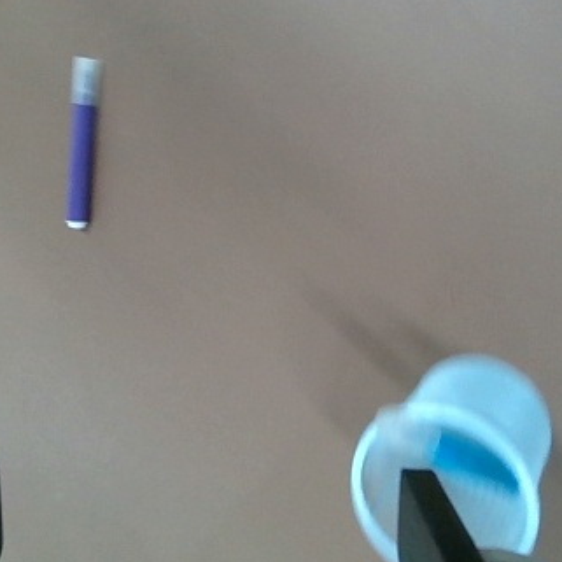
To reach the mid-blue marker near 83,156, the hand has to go left.
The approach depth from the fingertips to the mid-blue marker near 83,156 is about 371 millimeters.
